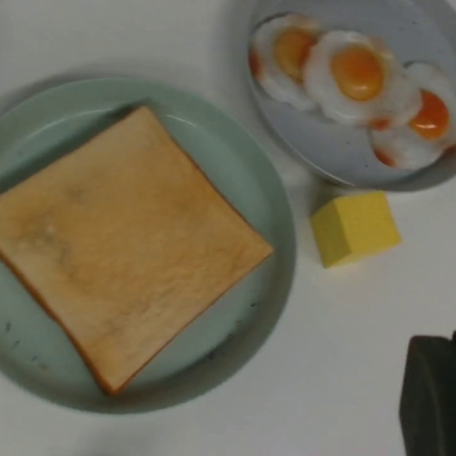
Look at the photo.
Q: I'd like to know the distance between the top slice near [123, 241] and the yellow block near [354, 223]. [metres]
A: Somewhere around 0.130 metres.
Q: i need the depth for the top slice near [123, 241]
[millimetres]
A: Looks like 303 millimetres.
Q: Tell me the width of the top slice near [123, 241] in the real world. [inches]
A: Something like 4.5 inches.
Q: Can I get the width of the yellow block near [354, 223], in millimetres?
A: 46 millimetres
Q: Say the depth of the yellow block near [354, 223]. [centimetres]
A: Roughly 32.6 centimetres.
